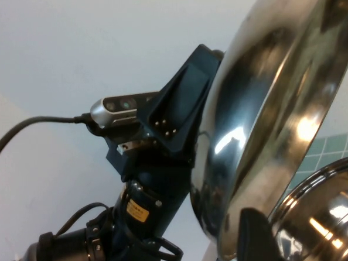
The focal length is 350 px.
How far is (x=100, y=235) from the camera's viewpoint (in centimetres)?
32.9

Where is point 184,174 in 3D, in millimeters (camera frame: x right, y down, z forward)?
(8, 36, 284)

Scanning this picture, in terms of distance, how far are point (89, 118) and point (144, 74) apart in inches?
16.72

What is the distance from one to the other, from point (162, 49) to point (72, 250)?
44.6 cm

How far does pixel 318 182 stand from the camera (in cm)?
47.8

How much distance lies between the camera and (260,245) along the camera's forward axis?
0.09m

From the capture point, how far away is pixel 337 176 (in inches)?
18.51

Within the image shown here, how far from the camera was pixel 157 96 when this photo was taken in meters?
0.26

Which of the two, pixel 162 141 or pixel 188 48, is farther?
pixel 188 48

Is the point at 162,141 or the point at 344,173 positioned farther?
the point at 344,173

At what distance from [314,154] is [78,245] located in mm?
493

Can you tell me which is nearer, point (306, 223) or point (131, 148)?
point (131, 148)

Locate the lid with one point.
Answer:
[262, 124]

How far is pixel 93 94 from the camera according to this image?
703 millimetres

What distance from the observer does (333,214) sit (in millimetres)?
476

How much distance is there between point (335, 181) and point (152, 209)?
288 mm

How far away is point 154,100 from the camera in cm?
26.1

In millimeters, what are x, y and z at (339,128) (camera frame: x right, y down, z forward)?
(300, -5, 653)
